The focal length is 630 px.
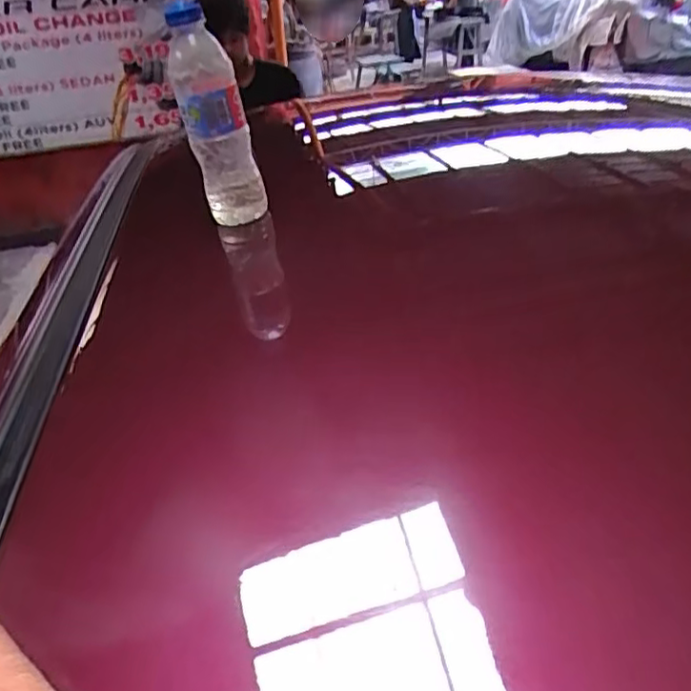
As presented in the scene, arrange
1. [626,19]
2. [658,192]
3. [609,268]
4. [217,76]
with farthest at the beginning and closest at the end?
[626,19], [609,268], [658,192], [217,76]

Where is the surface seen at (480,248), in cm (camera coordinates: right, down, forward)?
(28.0, -20.2, 130.4)

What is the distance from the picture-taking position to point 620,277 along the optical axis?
1.286 metres

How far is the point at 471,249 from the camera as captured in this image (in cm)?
129.7

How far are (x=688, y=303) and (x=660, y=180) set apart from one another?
311 millimetres

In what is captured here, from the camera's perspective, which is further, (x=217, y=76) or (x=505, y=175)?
(x=505, y=175)

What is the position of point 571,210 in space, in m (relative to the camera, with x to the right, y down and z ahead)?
(0.437, -0.262, 1.218)

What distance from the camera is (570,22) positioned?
7.162 ft

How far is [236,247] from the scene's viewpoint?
1.972 ft

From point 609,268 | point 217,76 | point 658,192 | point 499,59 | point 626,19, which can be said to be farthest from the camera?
point 499,59

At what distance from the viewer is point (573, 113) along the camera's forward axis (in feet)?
3.436

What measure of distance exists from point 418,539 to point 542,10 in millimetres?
1762

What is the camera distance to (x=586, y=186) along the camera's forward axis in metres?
1.177

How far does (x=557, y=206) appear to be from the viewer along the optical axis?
121.5 centimetres

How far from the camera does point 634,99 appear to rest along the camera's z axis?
3.405 ft

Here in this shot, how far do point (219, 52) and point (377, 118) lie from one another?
2.027 feet

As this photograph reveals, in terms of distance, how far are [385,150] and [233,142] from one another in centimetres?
65.7

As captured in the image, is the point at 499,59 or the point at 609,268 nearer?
the point at 609,268

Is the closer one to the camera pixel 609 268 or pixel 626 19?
pixel 609 268

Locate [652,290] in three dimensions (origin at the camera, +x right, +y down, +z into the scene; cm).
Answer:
(63.6, -11.5, 130.7)

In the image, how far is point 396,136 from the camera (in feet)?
3.750

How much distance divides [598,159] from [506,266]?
25.5 centimetres

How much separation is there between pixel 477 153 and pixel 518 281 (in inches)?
10.93
